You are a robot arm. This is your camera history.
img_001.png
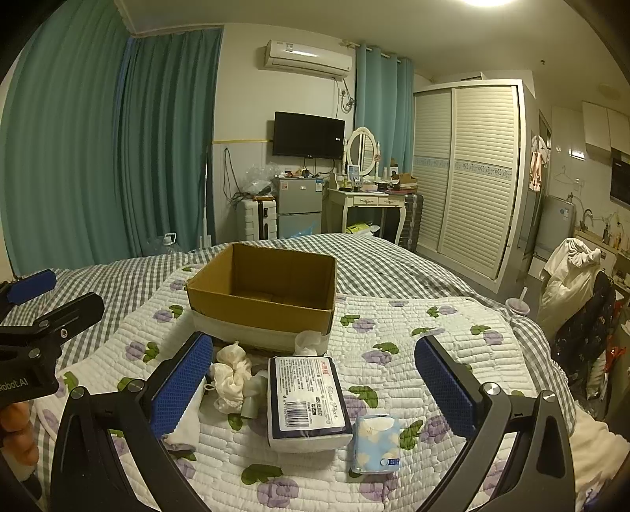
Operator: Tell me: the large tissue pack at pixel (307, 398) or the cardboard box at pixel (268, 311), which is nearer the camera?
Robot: large tissue pack
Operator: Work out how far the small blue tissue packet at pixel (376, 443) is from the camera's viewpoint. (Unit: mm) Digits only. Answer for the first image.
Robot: 213
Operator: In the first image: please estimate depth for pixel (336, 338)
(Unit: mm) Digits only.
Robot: 431
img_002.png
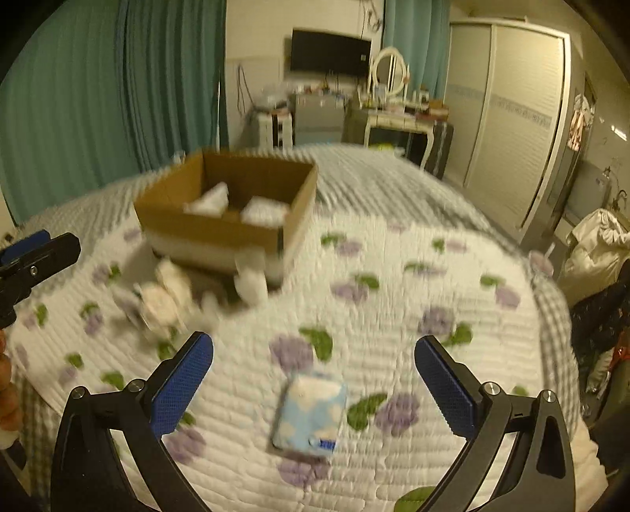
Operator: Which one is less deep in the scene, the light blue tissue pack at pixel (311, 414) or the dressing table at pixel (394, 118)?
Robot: light blue tissue pack
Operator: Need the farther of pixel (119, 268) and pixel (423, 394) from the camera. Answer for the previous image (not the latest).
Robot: pixel (119, 268)
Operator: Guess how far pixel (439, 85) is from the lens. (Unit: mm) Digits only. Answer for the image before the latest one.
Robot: 1886
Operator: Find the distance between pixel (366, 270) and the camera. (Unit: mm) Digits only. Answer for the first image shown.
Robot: 644
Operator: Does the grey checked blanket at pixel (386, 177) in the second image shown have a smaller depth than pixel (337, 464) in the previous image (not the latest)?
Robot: nope
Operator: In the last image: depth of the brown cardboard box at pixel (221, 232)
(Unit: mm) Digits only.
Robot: 253
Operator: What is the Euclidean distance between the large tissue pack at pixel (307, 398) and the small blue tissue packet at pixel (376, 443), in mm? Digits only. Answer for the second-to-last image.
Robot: 101
